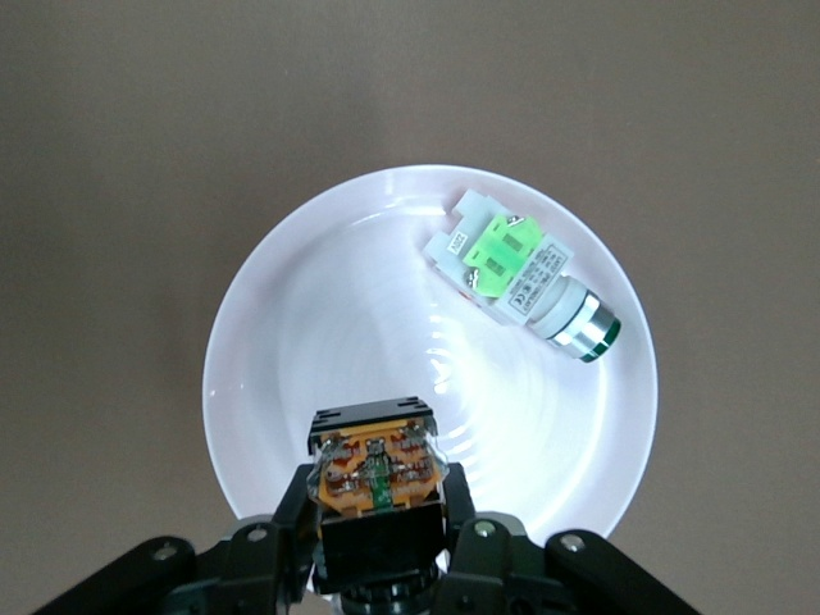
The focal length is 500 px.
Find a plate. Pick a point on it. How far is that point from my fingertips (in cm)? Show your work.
Where the fingertips would meet: at (380, 490), depth ≈ 16.4 cm
Plate: at (337, 314), depth ≈ 21.2 cm
Ahead = object depth − fingertip depth = 21.2 − 16.4 = 4.8 cm
Right of the fingertips ≈ -2.1 cm
Down from the fingertips ≈ -5.8 cm
Straight-line distance = √(ahead² + right² + down²) = √(4.8² + (-2.1)² + (-5.8)²) = 7.8 cm
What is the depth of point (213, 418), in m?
0.198
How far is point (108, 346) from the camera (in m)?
0.209
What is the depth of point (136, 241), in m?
0.211
